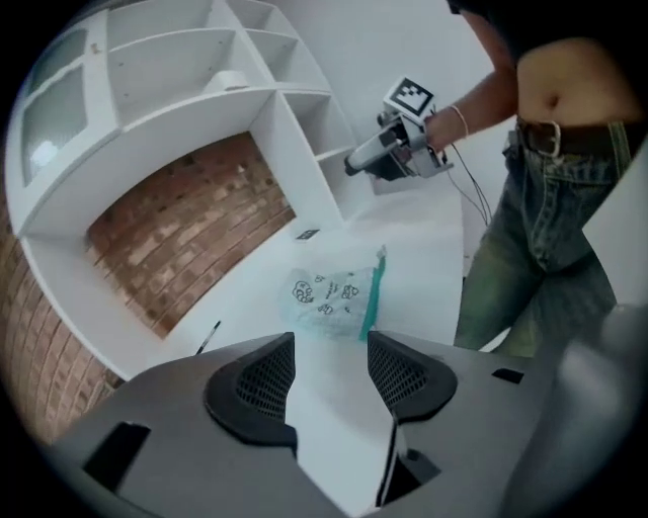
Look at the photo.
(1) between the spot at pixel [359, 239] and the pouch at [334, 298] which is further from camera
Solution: The spot at pixel [359, 239].
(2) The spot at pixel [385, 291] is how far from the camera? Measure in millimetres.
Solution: Approx. 249 millimetres.
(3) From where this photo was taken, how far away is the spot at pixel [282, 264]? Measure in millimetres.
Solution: Approx. 524 millimetres.
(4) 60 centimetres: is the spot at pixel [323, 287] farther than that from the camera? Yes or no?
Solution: No.
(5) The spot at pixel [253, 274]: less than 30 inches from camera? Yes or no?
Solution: Yes.
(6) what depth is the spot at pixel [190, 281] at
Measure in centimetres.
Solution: Approx. 44.5 centimetres.
